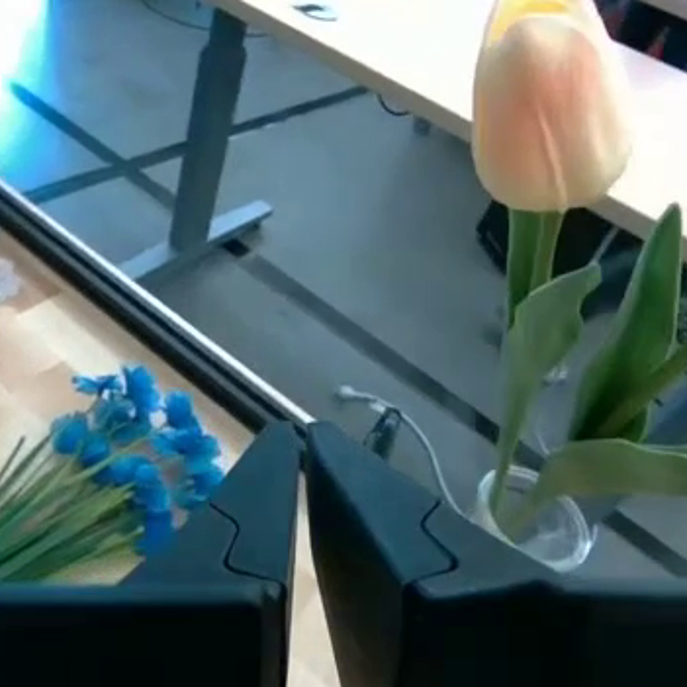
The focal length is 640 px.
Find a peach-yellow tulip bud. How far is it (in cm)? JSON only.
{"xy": [550, 75], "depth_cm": 11.8}
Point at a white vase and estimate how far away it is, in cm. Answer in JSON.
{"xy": [558, 541], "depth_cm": 24.9}
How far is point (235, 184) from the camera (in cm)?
221.4
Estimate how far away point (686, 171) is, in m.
0.852
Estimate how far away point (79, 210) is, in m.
1.931
